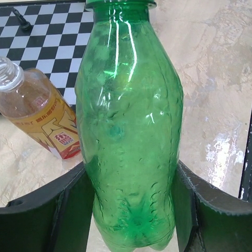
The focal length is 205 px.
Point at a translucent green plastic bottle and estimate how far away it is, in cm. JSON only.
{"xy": [131, 120], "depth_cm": 8.8}
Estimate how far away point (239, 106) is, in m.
0.359
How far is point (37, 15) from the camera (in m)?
0.472
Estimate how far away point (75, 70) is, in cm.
39.0
